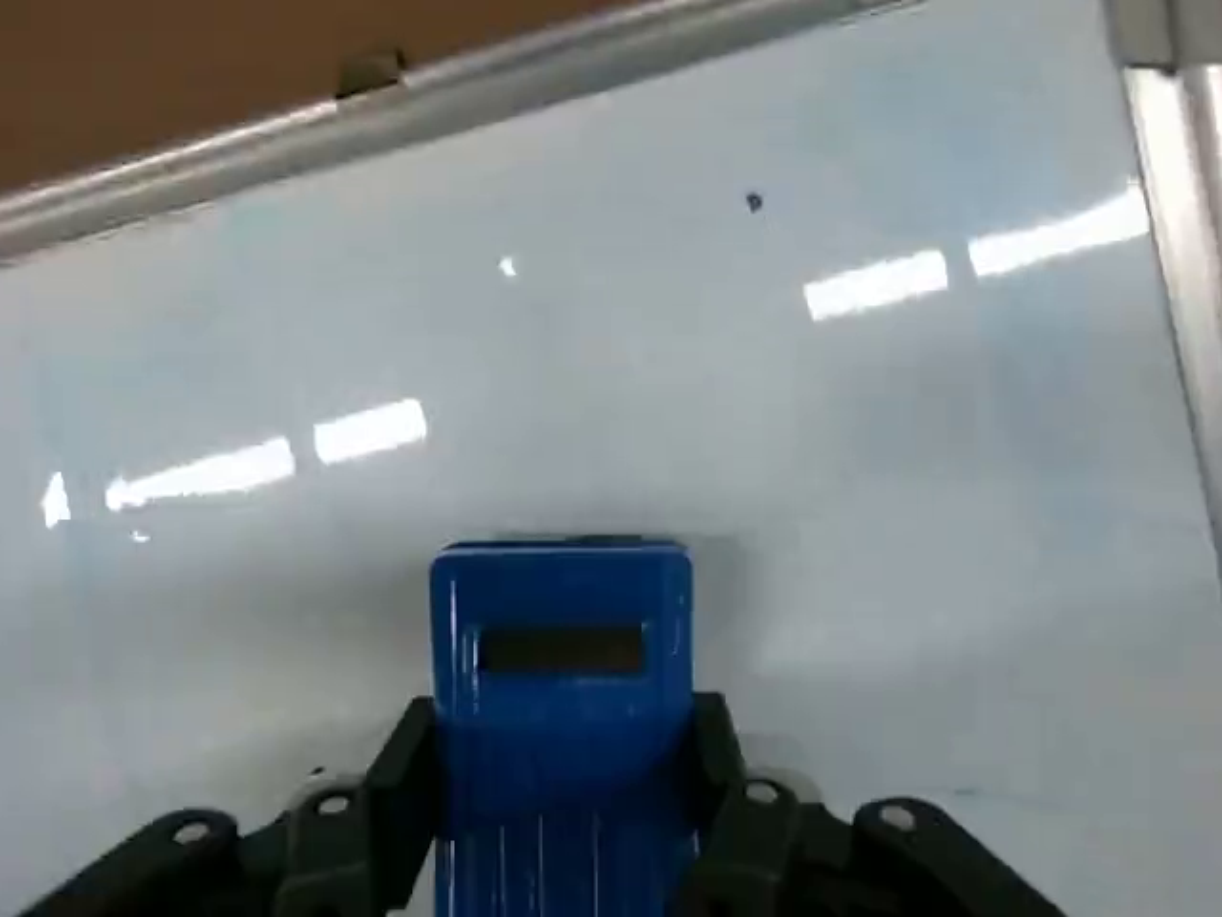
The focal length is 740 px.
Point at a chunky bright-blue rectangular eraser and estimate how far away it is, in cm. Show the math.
Pixel: (562, 639)
Edge pixels: (441, 729), (685, 727)
Size in the image = √((685 - 441)² + (729 - 727)²) = 244 px
True size ≈ 4.4 cm
Depth = focal length × true size / size in the image = 740 × 4.4 / 244 = 13.3 cm
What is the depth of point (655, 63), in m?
0.165
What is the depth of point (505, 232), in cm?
17.2
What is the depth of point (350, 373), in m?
0.179
